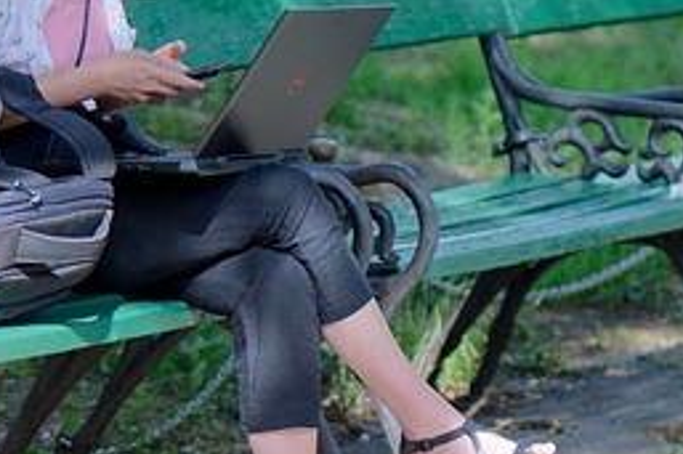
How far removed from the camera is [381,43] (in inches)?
400

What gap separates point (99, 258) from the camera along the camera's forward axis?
318 inches

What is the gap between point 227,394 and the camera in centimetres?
1068

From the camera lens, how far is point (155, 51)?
874 cm

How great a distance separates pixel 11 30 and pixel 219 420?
7.87 feet

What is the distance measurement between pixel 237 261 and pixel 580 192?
9.37 feet

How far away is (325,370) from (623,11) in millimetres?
1461

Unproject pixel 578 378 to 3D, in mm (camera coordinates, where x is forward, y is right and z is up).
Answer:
(11597, 568, -364)

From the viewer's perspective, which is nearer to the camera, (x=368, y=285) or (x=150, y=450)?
(x=368, y=285)

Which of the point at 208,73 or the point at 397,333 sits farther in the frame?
the point at 397,333

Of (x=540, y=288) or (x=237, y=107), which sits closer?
(x=237, y=107)

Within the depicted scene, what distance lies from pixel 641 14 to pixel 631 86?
14.1ft

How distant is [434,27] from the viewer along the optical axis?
10648mm

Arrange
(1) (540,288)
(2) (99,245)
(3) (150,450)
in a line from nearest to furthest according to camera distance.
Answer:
(2) (99,245)
(3) (150,450)
(1) (540,288)

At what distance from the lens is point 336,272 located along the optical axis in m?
8.07

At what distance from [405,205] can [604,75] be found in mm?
6080

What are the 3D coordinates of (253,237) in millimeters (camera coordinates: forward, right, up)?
(8025, -146, -18)

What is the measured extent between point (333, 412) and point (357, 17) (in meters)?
2.54

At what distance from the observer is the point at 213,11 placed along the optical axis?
957 centimetres

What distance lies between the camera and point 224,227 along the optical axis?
803cm

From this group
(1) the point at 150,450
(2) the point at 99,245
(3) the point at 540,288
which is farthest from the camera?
(3) the point at 540,288

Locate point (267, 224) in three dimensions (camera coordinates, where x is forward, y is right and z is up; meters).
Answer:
(8.02, -0.12, 0.00)

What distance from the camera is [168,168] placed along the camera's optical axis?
317 inches
